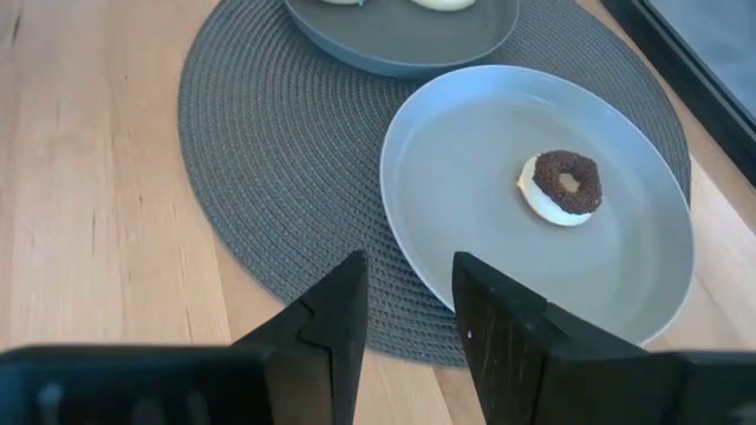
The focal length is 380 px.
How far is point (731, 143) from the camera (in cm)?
29.7
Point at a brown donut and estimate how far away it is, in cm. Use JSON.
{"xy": [558, 163], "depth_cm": 23.7}
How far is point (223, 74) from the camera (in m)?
0.260
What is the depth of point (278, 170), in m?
0.234
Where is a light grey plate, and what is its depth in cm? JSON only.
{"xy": [494, 113], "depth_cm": 27.6}
